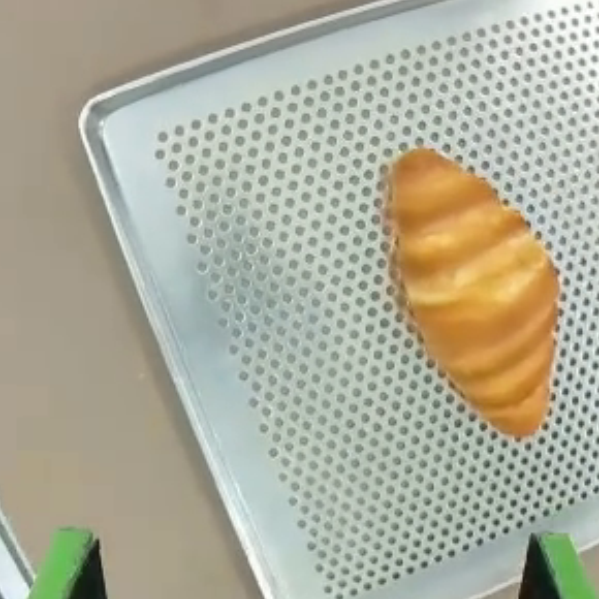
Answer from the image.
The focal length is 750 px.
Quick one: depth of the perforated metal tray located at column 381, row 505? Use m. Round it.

It's about 0.38 m away.

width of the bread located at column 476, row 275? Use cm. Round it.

Around 7 cm across.

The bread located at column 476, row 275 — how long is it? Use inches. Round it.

Best guess, 6 in.

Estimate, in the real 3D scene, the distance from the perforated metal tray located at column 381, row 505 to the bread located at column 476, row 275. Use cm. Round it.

Close to 13 cm.

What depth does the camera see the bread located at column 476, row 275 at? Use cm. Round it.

The depth is 32 cm.

